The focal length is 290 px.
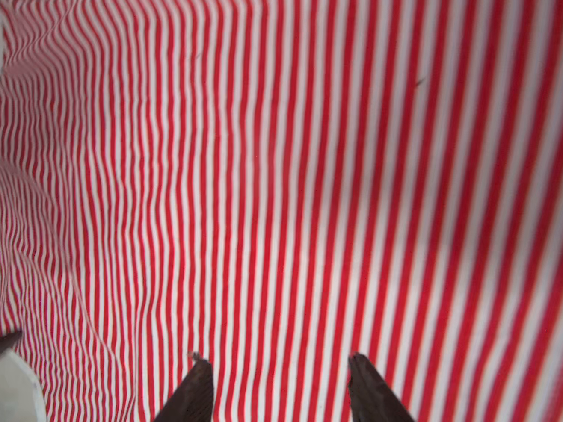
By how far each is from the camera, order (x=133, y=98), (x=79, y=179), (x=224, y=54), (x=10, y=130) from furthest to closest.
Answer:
(x=10, y=130) > (x=79, y=179) > (x=133, y=98) > (x=224, y=54)

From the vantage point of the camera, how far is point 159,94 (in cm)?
18.9

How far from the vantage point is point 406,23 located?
4.89 inches

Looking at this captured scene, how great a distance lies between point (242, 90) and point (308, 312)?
0.404 feet

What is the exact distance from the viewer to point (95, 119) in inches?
8.65

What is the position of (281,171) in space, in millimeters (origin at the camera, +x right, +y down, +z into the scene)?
(0, -21, 159)

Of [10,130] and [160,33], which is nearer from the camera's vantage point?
[160,33]

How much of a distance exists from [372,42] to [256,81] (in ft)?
0.203

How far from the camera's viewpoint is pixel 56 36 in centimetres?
22.6

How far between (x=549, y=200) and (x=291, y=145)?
0.111 m

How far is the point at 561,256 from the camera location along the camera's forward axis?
0.113 metres

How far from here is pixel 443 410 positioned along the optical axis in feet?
0.458

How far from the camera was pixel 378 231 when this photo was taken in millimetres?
142

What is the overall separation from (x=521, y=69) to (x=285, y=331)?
0.527ft

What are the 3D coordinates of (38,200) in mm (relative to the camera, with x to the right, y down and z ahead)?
(-229, -9, 271)

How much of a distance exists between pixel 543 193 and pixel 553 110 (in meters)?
0.029

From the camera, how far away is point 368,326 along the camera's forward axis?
0.150 meters

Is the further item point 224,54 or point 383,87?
point 224,54

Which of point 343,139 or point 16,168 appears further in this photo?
point 16,168

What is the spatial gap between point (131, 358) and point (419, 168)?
10.15 inches

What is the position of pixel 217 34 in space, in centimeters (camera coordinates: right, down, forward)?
(-3.7, -9.4, 16.4)

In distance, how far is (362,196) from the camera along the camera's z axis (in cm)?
14.2

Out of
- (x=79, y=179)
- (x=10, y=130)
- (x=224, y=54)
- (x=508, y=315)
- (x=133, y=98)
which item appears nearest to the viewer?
(x=508, y=315)
